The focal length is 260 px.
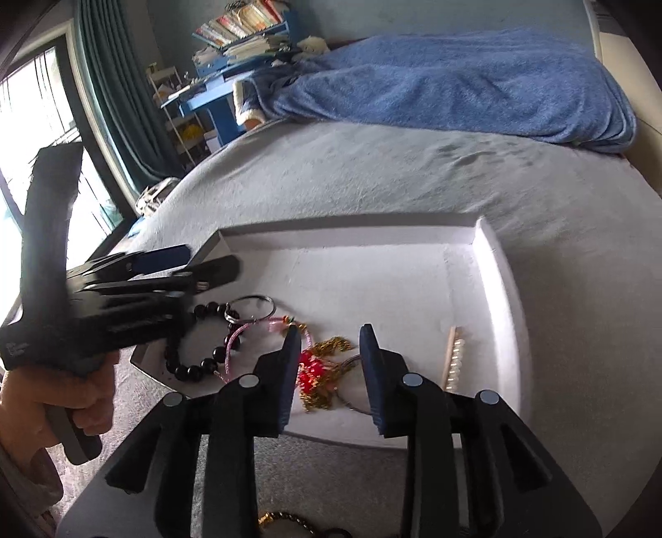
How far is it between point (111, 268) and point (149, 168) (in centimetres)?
179.5

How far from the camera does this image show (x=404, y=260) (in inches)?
8.85

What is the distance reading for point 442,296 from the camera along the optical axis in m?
0.189

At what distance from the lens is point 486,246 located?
7.21 inches

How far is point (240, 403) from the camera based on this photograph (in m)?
0.065

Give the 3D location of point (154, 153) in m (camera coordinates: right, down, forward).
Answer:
(-1.272, -0.866, 1.396)

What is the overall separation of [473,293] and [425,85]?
2.147 feet

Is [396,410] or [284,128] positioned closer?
[396,410]

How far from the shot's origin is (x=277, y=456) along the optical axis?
131mm

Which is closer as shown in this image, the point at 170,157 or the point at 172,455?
the point at 172,455

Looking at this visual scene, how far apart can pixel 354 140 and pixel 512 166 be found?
0.346m

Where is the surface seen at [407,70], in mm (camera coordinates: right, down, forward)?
(236, -595, 551)

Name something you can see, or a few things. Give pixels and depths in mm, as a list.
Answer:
- red-and-gold tassel [318,372]: 145 mm

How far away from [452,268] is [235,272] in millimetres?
175

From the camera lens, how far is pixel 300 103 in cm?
69.5

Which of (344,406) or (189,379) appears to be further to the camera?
(189,379)

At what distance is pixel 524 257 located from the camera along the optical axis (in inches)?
7.80

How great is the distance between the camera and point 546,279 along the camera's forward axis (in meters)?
0.173
